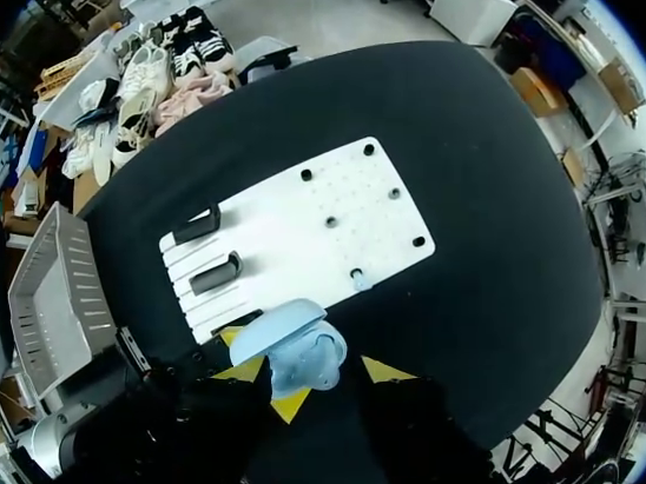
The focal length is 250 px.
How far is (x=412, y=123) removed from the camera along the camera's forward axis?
0.299 m

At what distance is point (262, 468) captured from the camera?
0.750ft

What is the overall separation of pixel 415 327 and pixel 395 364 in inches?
1.94

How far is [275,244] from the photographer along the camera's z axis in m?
0.266

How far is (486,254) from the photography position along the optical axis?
0.904 ft

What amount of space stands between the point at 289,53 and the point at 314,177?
1.097 metres

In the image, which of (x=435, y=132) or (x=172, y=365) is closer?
(x=172, y=365)

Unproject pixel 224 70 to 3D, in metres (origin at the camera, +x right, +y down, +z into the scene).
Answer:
(-0.284, -0.526, 0.573)

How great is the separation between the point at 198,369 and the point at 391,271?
0.699 feet

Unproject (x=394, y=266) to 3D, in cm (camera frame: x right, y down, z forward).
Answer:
(7.8, 2.6, 26.4)

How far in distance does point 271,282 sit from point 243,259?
41 millimetres

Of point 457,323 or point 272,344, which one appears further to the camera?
point 457,323

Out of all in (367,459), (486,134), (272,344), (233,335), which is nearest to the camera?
(272,344)

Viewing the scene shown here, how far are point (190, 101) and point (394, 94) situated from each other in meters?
0.482

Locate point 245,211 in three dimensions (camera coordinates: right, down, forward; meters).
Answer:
(-0.087, -0.036, 0.271)

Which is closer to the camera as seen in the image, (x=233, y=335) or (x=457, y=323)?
(x=233, y=335)

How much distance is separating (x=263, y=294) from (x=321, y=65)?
0.343 m

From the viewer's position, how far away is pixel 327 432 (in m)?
0.241

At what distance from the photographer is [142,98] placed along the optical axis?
502 mm

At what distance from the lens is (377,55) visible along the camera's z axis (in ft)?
1.051

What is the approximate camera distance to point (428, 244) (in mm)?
269

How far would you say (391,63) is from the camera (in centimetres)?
31.8

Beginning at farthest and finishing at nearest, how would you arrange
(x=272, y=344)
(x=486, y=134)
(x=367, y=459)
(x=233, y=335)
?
(x=486, y=134) → (x=367, y=459) → (x=233, y=335) → (x=272, y=344)
